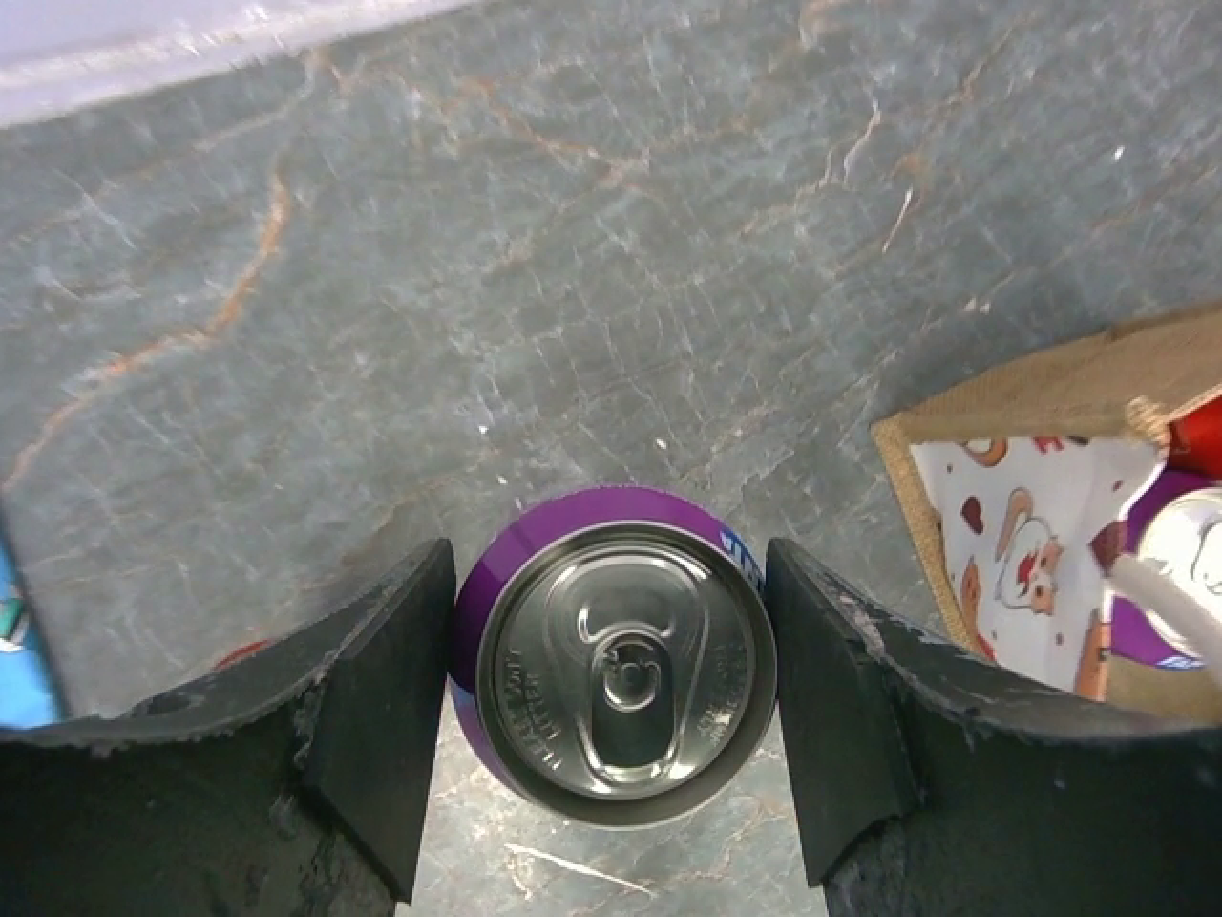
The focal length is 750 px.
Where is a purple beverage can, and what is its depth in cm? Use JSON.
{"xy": [613, 663], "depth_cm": 13.0}
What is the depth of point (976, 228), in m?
0.353
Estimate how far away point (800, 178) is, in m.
0.348
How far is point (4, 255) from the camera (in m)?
0.321
